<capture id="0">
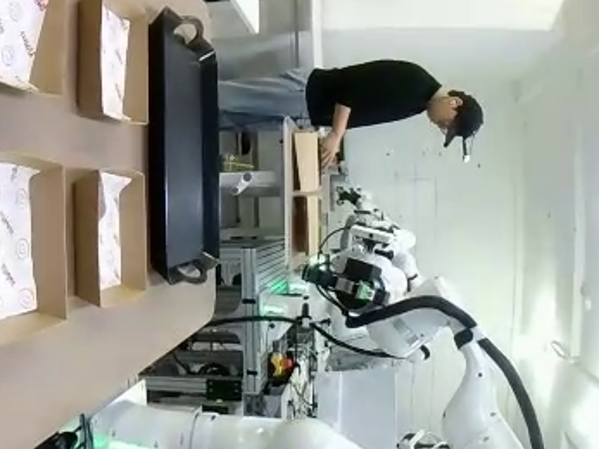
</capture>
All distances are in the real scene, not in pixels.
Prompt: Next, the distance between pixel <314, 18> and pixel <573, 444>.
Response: 3.15 m

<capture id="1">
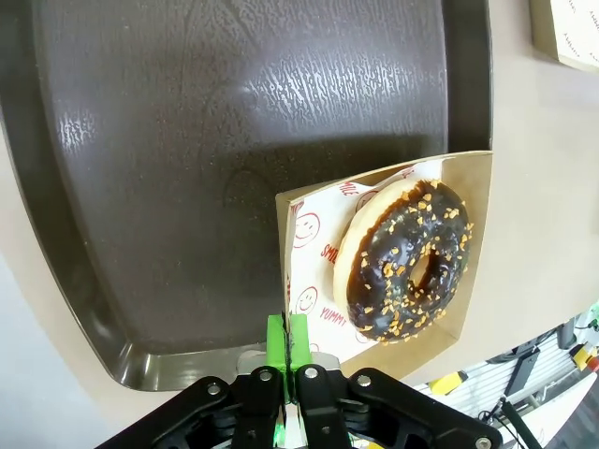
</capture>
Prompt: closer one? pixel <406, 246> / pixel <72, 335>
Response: Pixel <406, 246>

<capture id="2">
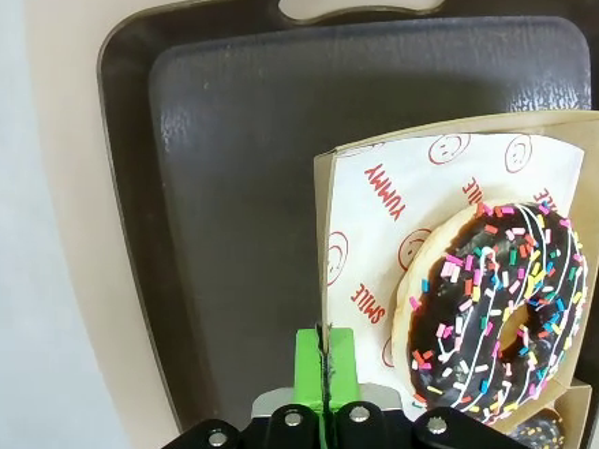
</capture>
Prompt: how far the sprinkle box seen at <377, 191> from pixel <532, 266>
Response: 0.07 m

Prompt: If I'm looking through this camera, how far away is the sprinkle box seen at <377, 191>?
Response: 0.15 m

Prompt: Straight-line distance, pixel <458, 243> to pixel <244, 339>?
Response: 0.19 m

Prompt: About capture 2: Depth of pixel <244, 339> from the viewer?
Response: 0.31 m

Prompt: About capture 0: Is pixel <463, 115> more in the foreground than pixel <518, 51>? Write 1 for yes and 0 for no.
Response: 1

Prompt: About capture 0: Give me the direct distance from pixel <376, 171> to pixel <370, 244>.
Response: 3.62 m

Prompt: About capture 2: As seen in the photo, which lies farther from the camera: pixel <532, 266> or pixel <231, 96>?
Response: Pixel <231, 96>

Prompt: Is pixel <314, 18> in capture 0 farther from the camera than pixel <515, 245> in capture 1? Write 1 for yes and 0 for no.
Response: 1

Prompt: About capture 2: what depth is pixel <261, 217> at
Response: 0.28 m

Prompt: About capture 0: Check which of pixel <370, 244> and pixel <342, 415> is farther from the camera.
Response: Pixel <342, 415>

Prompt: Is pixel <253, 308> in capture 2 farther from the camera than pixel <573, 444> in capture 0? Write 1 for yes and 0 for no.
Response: 0

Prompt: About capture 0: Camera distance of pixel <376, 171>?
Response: 4.71 m

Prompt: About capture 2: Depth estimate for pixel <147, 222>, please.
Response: 0.28 m

